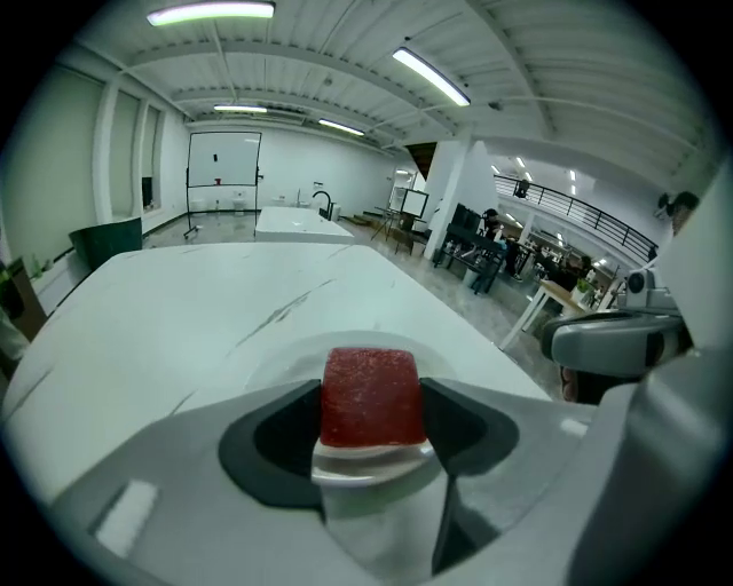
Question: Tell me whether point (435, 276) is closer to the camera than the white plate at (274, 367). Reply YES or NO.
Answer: NO

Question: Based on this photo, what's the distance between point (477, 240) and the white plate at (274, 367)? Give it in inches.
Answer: They're about 129 inches apart.

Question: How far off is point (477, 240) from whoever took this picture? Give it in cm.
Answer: About 258 centimeters.

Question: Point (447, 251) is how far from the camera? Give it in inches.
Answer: Looks like 128 inches.

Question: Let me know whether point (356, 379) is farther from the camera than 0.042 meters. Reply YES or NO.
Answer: YES

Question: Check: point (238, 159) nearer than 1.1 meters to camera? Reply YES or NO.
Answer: NO

